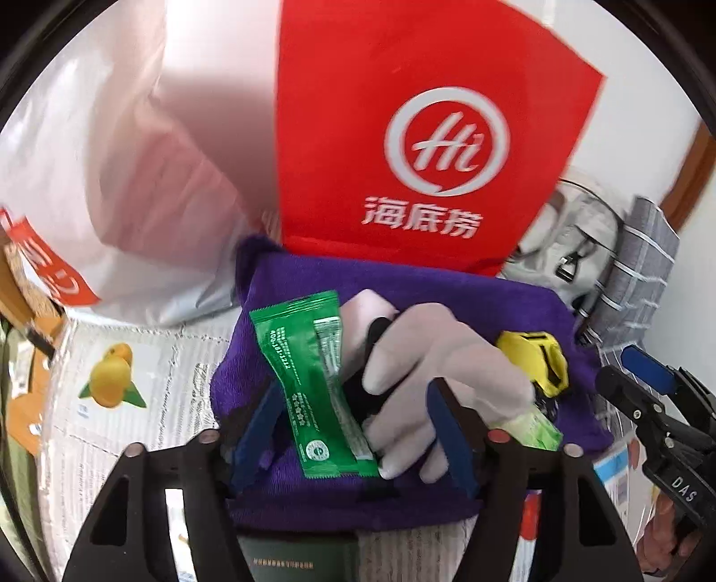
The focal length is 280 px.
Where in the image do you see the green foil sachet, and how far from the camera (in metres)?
(313, 385), 0.158 metres

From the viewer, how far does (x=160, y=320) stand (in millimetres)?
185

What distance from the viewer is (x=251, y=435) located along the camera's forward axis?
0.263ft

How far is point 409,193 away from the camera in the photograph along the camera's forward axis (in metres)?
0.183

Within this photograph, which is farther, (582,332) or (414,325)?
(582,332)

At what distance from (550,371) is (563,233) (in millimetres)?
151

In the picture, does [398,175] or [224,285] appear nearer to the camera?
[398,175]

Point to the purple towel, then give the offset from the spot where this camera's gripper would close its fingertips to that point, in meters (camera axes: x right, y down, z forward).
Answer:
[448,287], offset (0.090, -0.058, 0.121)

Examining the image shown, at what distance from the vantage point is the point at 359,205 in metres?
0.194

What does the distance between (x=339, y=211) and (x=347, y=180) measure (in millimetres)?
29

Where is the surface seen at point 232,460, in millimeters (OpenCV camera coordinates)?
(-36, 44, 67)

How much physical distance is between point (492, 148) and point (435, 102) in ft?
0.174

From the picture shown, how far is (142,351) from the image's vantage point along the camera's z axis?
0.632 ft

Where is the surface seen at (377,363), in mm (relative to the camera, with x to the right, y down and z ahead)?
(14, 32, 168)

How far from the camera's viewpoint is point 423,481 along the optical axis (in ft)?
0.562

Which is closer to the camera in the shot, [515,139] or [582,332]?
[515,139]

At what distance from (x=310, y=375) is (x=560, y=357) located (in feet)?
0.832

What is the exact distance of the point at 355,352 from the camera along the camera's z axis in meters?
0.175

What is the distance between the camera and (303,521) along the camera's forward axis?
0.416ft
